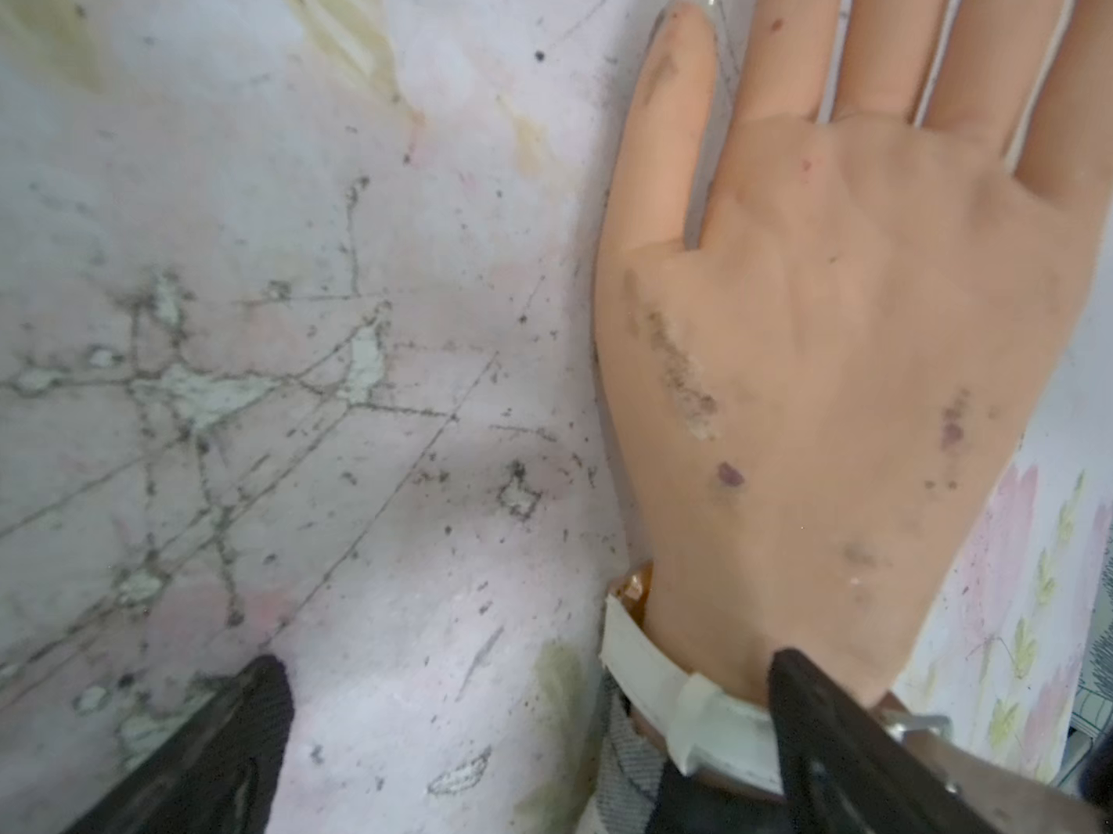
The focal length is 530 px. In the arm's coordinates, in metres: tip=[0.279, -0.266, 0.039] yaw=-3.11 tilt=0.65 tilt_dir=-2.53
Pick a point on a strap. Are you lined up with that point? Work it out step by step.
Strap: at (718, 729)
Going straight down, the gripper lands at: (463, 616)
Gap right in the image ≈ 0.035 m
Gap up in the image ≈ -0.013 m
Image right, in the arm's axes = (cos(yaw), sin(yaw)) = (cos(-3.11), sin(-3.11)) = (-1.000, -0.032)
Image up, in the arm's axes = (-sin(yaw), cos(yaw)) = (0.032, -1.000)
Move = gap right · image right + gap up · image up = 0.035 · (-1.000, -0.032) + (-0.013) · (0.032, -1.000) = (-0.035, 0.012) m
Target = tip + move = (0.279, -0.266) + (-0.035, 0.012) = (0.244, -0.254) m
Distance to move = √((-0.035)² + 0.012²) = 0.037 m
Lined up (within 0.02 m)? 0.037 ≥ 0.02, so no
